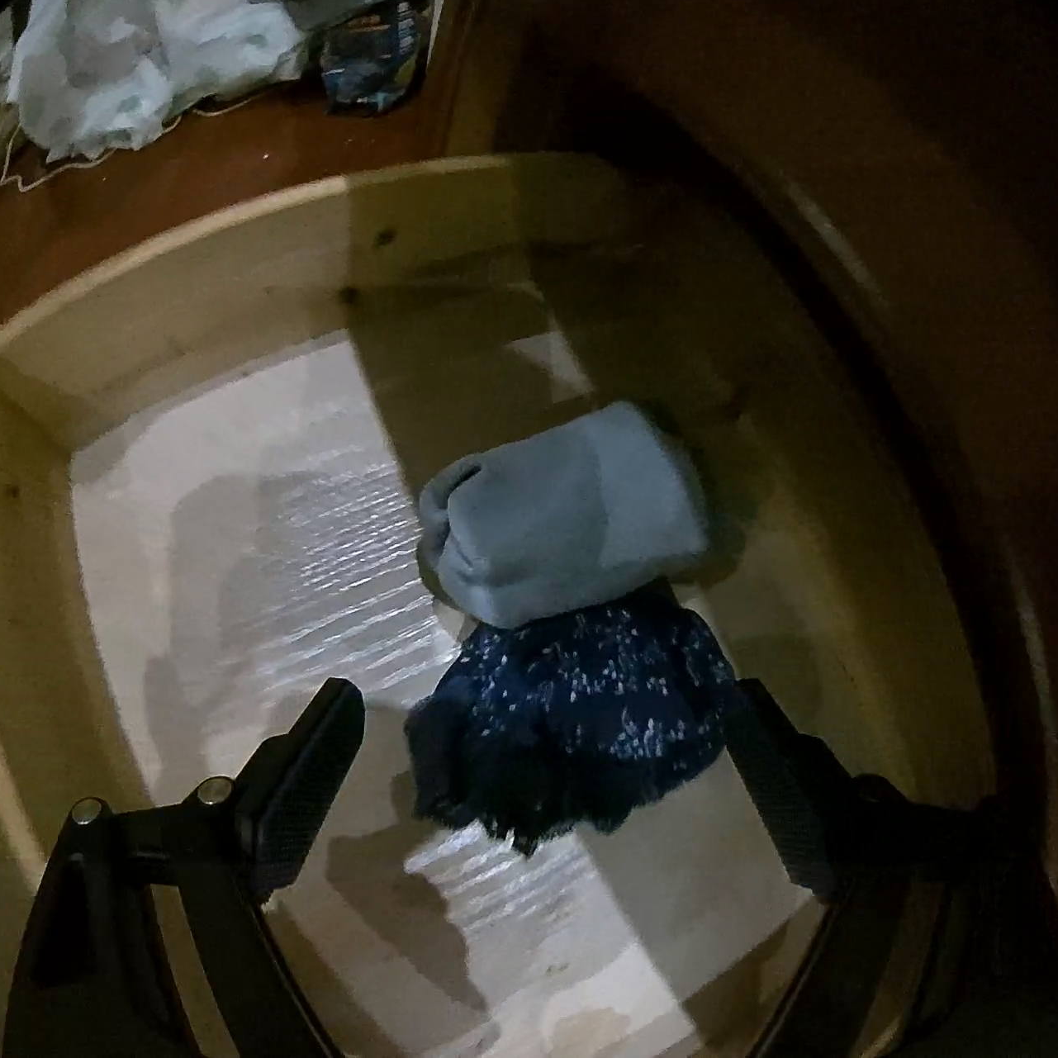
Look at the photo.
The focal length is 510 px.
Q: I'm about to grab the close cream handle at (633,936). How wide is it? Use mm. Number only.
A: Not found
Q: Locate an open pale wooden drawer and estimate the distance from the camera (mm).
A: (159,315), 115 millimetres
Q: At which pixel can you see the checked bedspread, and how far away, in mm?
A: Checked bedspread not visible
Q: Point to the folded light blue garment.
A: (564,514)
